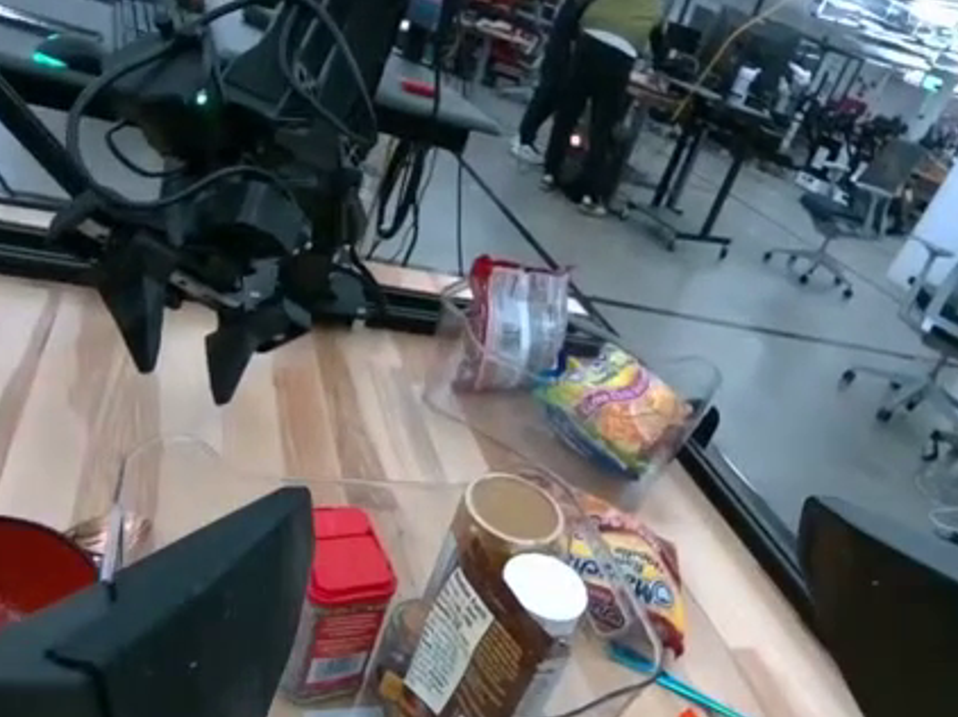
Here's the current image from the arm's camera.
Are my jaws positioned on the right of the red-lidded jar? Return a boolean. true
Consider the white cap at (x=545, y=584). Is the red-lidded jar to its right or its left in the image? left
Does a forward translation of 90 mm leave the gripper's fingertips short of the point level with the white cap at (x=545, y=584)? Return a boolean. true
